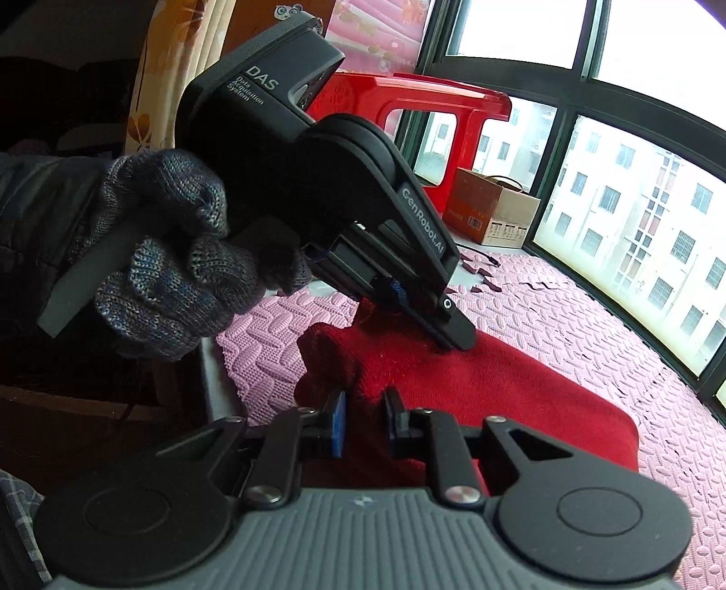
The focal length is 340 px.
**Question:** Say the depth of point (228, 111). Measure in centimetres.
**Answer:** Point (228, 111) sits about 10.6 cm away.

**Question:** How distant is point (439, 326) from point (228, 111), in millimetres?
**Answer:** Straight line: 150 mm.

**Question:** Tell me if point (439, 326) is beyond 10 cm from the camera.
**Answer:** Yes

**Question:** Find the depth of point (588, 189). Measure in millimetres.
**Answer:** Its depth is about 636 mm.

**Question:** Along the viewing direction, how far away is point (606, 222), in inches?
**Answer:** The depth is 24.0 in.

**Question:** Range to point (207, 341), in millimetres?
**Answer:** Point (207, 341) sits about 258 mm away.

